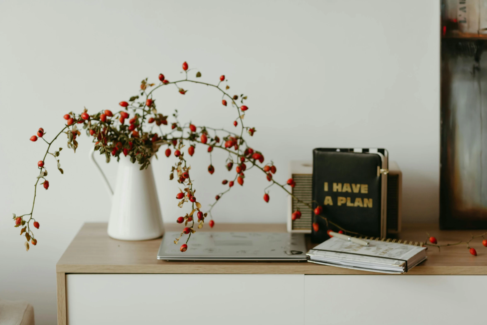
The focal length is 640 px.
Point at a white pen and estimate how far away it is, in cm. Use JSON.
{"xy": [349, 239], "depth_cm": 138.7}
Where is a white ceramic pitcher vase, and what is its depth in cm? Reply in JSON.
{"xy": [133, 202], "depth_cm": 147.4}
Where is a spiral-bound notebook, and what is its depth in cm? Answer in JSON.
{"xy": [368, 255], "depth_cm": 129.6}
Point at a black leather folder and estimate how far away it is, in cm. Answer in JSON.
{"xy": [350, 191], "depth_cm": 141.4}
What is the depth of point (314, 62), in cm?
165.5
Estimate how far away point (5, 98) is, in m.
1.65
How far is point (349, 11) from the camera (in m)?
1.64
